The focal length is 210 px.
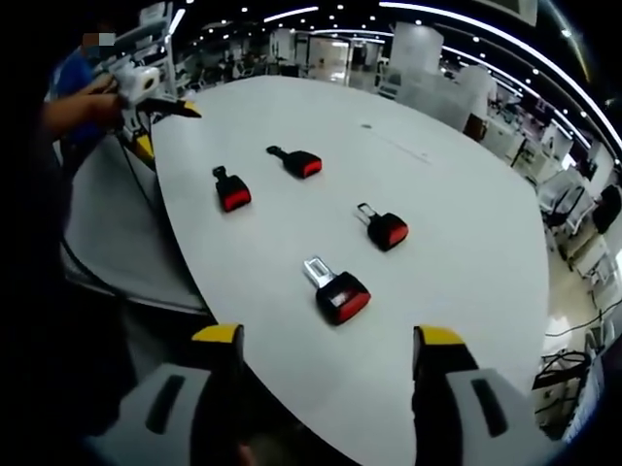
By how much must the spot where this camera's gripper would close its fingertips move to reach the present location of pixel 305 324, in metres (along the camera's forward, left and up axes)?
(0.090, 0.017, -0.036)

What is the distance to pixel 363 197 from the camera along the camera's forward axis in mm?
352

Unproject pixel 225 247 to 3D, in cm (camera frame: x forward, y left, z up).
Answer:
(27.3, 13.0, -1.4)

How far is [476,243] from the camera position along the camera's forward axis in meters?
0.307

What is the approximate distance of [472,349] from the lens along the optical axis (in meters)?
0.190

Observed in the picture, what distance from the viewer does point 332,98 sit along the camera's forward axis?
81.7 cm

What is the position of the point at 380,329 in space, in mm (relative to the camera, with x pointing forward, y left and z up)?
(214, -73, -107)

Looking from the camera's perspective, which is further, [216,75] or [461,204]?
[216,75]

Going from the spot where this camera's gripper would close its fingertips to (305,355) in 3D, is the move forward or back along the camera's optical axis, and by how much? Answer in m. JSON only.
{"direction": "forward", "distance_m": 0.068}

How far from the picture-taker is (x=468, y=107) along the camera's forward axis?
71.4 cm

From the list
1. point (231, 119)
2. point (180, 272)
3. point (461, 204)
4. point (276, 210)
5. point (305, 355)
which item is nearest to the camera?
point (305, 355)

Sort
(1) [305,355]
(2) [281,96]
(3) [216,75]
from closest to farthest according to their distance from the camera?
(1) [305,355], (2) [281,96], (3) [216,75]

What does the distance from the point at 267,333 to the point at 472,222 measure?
427mm

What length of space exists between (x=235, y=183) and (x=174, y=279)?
18.3 centimetres

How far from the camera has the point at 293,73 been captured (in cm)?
381.1

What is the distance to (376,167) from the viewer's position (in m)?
0.421

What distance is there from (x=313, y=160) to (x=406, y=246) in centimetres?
22.6

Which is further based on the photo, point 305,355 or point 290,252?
point 290,252

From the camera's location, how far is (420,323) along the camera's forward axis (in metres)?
0.218

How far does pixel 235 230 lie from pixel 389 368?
277mm

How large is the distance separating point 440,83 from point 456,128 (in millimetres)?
297

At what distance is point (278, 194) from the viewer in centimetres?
34.5

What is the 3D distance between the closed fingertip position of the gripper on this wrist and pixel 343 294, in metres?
0.095

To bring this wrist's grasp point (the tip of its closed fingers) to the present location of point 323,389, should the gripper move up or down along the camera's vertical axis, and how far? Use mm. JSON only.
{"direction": "down", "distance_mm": 96}

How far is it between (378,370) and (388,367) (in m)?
0.012

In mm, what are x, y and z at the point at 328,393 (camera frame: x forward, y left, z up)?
(167, -12, -162)
